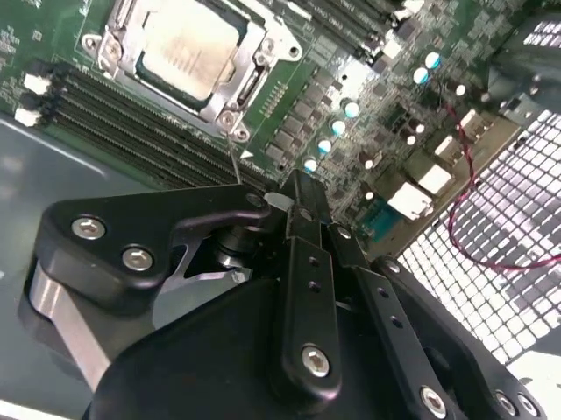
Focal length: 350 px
The bracket at 255,83 sits 19.6 cm from the camera.
The picture puts the thin metal lever at 234,157 at a depth of 22.0 cm.
Of the cpu at 188,45 and the point at 535,311, the shallower in depth is the point at 535,311.
Seen from the camera, of the point at 415,42 and the point at 270,333 the further one is the point at 415,42.
Between the cpu at 188,45 and the thin metal lever at 234,157, the distance is 6.9 cm.
The actual distance between the bracket at 255,83 and the point at 270,333 is close to 15.6 cm.
From where the picture was taken, the point at 243,13 is about 17.9 cm away.
In camera coordinates, the point at 311,310 has a depth of 7.7 cm.
